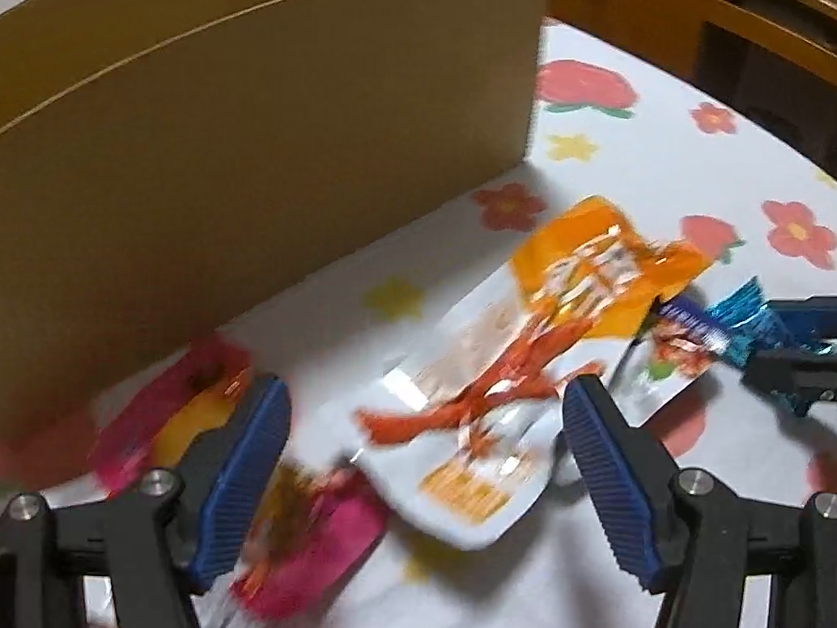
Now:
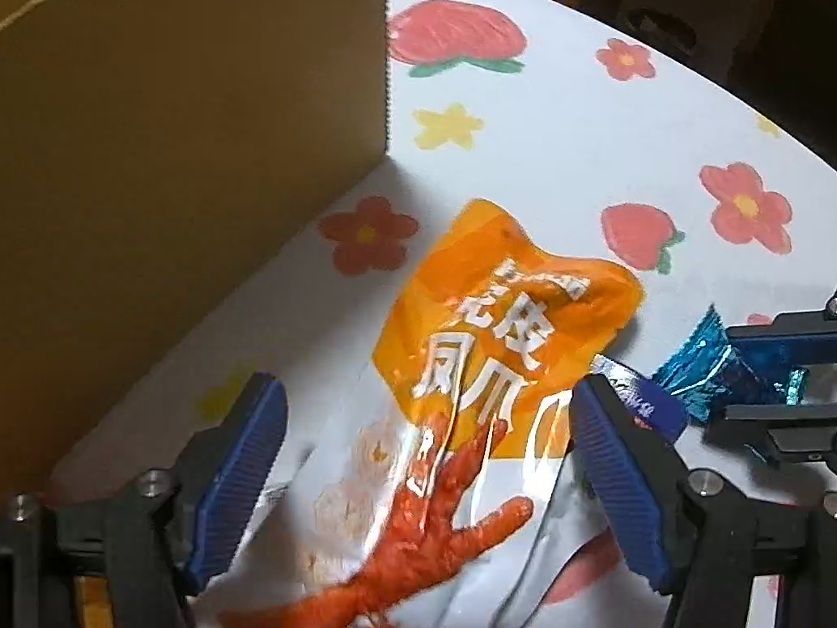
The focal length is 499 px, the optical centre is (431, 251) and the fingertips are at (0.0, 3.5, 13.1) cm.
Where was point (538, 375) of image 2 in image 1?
[623, 295]
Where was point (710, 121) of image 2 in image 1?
[777, 170]
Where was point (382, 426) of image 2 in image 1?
[506, 306]
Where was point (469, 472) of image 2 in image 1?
[563, 343]
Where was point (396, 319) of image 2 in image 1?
[526, 252]
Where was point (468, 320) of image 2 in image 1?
[578, 254]
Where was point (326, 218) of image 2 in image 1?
[477, 192]
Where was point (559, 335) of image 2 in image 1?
[642, 278]
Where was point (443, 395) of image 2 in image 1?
[552, 294]
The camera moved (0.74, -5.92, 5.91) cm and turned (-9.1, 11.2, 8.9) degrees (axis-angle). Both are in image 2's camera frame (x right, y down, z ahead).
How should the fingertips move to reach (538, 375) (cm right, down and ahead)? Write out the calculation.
Match in image 1: (623, 295)
Lens distortion: small
Without the rotation = (623, 295) rotated by (9.1, -11.2, -8.9) degrees = (516, 194)
Disparity in y = 194 - 375 = -181 px
Pixels from centre = 194 - 251 = -57 px
Depth = (focal length · move down - pixels from centre · move ahead) / disparity = (499 · (-5.92) - (-57) · 5.91) / (-181) = (-2954.08 - (-336.87)) / (-181) = -2617.21 / (-181) = 14.5 cm
Right of the camera ≈ 3.2 cm
Down from the camera ≈ 3.7 cm
Offset = (right, down, depth) - fingertips = (3.2, 3.7, 14.5) - (0.0, 3.5, 13.1) = (3.2, 0.2, 1.4) cm
If I closed now, would that point be between the fingertips? maybe
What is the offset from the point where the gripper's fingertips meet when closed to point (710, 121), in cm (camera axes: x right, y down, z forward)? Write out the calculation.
Match in image 1: (777, 170)
Lens distortion: too large to triangulate
Depth ≈ 23.7 cm
Right of the camera ≈ 15.3 cm
Down from the camera ≈ -7.2 cm
Offset = (right, down, depth) - fingertips = (15.3, -7.2, 23.7) - (0.0, 3.5, 13.1) = (15.3, -10.7, 10.6) cm
If I closed now, would that point be between the fingertips? no
